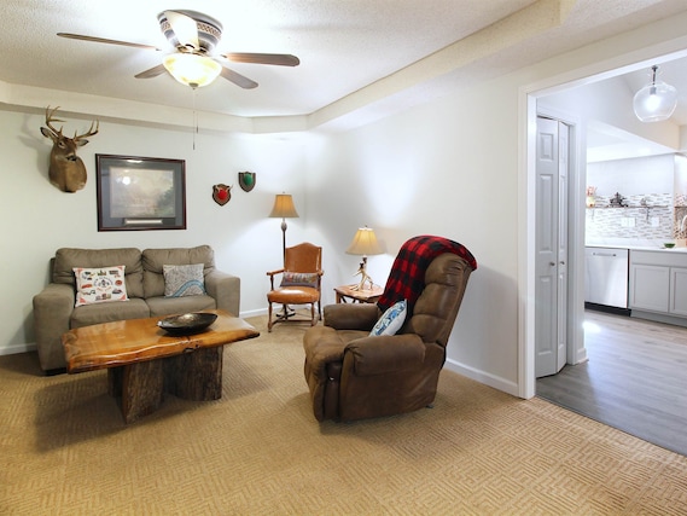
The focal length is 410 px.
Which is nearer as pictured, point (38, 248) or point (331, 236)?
point (38, 248)

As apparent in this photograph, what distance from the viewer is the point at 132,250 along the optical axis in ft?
14.3

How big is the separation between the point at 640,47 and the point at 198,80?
2501 millimetres

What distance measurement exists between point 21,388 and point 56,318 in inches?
21.8

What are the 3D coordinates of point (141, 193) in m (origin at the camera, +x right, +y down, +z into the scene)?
(-2.20, -0.70, 4.54)

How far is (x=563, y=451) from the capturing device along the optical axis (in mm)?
2205

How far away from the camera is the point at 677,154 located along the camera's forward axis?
5.13 meters

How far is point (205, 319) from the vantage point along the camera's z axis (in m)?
2.97

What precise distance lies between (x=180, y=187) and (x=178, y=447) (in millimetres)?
3220

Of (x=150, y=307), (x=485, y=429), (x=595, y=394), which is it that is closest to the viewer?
(x=485, y=429)

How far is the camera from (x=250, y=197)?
17.2 ft

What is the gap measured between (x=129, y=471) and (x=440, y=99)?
3325 millimetres

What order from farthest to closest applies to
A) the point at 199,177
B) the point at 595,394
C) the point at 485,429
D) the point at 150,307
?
the point at 199,177, the point at 150,307, the point at 595,394, the point at 485,429

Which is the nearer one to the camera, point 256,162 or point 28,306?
point 28,306

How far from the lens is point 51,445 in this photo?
2364 millimetres

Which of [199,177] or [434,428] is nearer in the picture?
[434,428]

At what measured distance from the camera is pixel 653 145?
184 inches

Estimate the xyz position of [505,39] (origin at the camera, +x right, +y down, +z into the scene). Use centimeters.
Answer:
(98, -132, 242)

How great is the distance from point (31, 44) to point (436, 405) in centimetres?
366

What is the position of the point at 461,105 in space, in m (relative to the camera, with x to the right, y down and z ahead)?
(0.94, -1.21, 3.20)

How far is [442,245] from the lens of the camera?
9.10 feet

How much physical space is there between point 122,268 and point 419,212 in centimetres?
298

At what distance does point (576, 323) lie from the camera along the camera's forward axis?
138 inches
